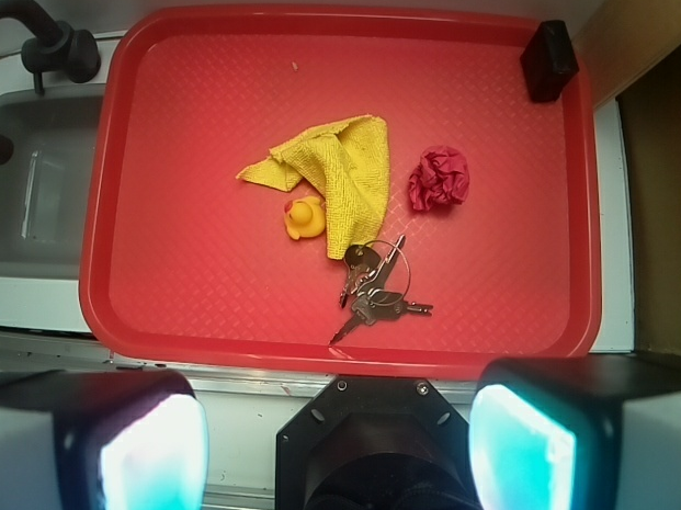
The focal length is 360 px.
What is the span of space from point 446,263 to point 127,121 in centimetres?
30.1

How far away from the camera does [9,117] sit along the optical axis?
1.018ft

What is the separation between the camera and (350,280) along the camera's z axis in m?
0.285

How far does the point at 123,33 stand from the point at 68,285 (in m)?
0.241

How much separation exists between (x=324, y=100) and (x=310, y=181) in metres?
0.080

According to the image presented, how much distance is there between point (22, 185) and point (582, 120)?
0.497 meters

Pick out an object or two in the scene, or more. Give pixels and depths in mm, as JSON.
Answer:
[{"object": "black block", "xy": [547, 59], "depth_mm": 278}, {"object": "sink", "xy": [35, 203], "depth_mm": 301}, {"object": "yellow cloth", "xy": [344, 181], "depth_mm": 258}, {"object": "dark red fabric wad", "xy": [438, 178], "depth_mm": 269}, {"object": "small yellow duck", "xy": [305, 217], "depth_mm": 271}]

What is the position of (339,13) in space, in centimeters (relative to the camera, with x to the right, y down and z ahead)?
(0.0, -20.6, 30.3)

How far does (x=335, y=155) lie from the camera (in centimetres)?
25.9

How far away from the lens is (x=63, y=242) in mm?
297

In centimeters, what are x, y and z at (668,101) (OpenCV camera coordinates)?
(25.4, -11.9, 25.8)

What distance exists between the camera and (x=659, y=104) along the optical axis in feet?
0.882

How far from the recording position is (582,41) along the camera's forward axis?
0.997 feet

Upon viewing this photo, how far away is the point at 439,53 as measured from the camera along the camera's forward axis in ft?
1.026

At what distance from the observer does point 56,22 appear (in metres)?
0.273
